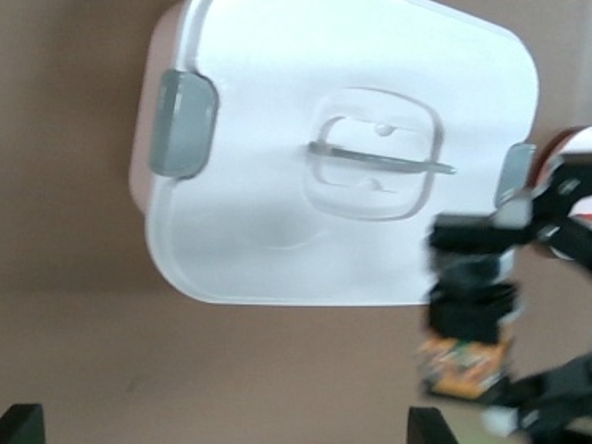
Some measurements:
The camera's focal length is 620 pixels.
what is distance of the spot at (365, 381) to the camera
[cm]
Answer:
74.6
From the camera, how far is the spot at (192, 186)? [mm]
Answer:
392
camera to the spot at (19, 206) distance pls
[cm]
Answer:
48.6
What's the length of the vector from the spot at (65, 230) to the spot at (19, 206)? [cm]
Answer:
4.3
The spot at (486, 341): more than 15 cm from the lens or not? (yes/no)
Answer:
Yes.
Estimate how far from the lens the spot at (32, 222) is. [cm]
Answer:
49.4
